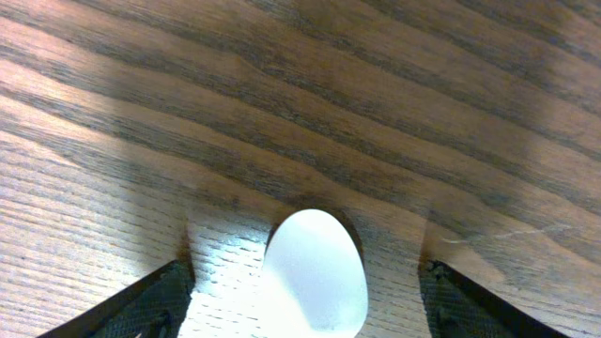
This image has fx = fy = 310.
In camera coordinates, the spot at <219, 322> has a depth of 4.1 inches.
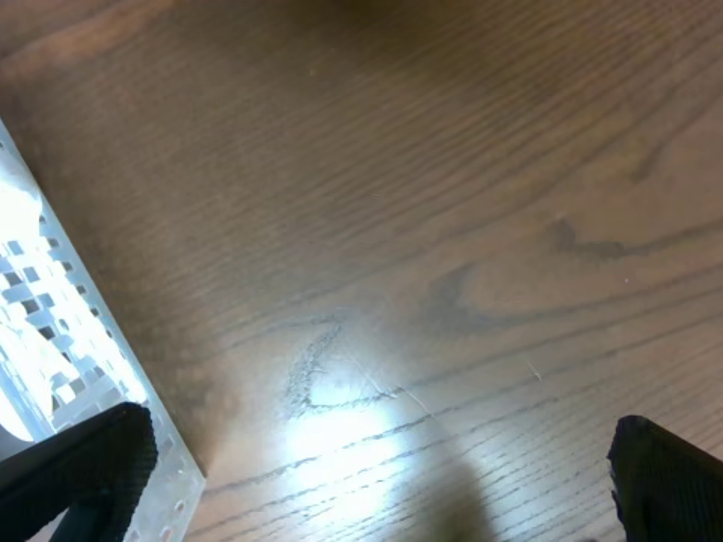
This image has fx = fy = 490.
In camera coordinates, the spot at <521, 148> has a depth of 9.9 inches.
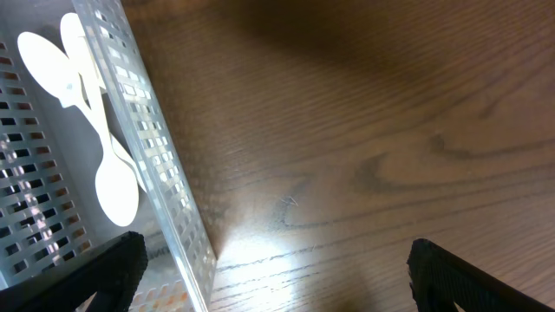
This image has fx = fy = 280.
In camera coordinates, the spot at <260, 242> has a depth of 11.0 inches.
